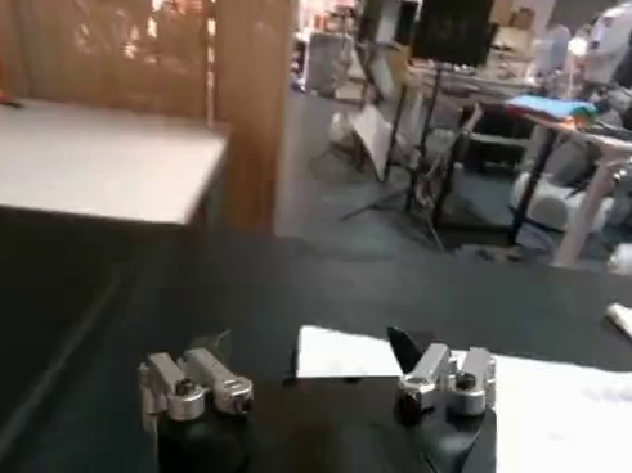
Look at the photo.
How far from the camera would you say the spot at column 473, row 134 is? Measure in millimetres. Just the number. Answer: 4067
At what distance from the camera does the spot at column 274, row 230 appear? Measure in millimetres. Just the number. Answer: 1054
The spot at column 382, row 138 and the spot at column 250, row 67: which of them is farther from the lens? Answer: spot at column 382, row 138
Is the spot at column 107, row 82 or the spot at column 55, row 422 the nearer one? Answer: spot at column 55, row 422
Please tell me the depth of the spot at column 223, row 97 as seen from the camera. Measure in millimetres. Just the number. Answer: 1054
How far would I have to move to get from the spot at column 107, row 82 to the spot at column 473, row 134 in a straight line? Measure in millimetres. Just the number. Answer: 3641
